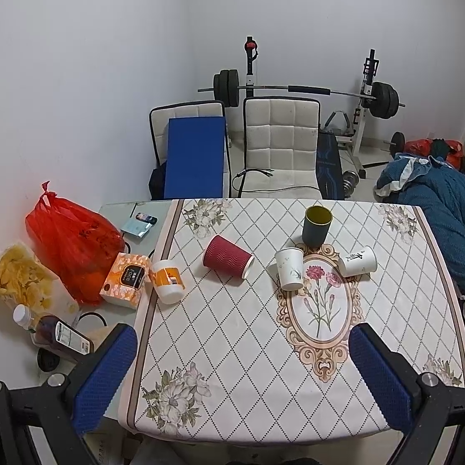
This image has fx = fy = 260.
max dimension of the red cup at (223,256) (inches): 4.7
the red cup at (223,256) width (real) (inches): 3.0
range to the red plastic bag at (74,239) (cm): 56.6
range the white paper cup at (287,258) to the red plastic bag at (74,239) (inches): 22.0
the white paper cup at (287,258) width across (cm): 6.4
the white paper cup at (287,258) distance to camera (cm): 63.5
